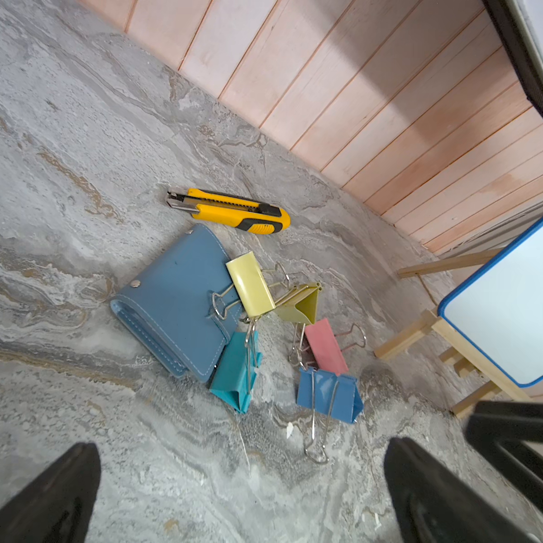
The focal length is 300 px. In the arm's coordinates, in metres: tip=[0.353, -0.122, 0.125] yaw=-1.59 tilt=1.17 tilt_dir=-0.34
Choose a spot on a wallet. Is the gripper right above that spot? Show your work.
Wallet: pixel (164, 308)
Spot straight below the gripper: (124, 470)
Gap right in the picture ≈ -0.001 m
Gap up in the picture ≈ 0.085 m
Picture right, in the arm's axes = (cos(yaw), sin(yaw)) = (cos(-1.59), sin(-1.59)) = (-0.019, -1.000)
Picture up, in the arm's axes = (-sin(yaw), cos(yaw)) = (1.000, -0.019)
Move = gap right * picture right + gap up * picture up = -0.001 * (-0.019, -1.000) + 0.085 * (1.000, -0.019) = (0.085, -0.001) m
Target = tip + move = (0.353, -0.122) + (0.085, -0.001) = (0.438, -0.123) m
Distance to move = sqrt(0.085^2 + (-0.001)^2) = 0.085 m
Lined up (within 0.02 m)? 0.085 >= 0.02, so no
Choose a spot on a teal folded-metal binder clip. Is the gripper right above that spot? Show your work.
Teal folded-metal binder clip: pixel (230, 383)
Spot straight below the gripper: (124, 470)
Gap right in the picture ≈ 0.057 m
Gap up in the picture ≈ 0.050 m
Picture right, in the arm's axes = (cos(yaw), sin(yaw)) = (cos(-1.59), sin(-1.59)) = (-0.019, -1.000)
Picture up, in the arm's axes = (-sin(yaw), cos(yaw)) = (1.000, -0.019)
Move = gap right * picture right + gap up * picture up = 0.057 * (-0.019, -1.000) + 0.050 * (1.000, -0.019) = (0.049, -0.058) m
Target = tip + move = (0.353, -0.122) + (0.049, -0.058) = (0.402, -0.180) m
Distance to move = sqrt(0.049^2 + (-0.058)^2) = 0.076 m
Lined up (within 0.02 m)? 0.076 >= 0.02, so no
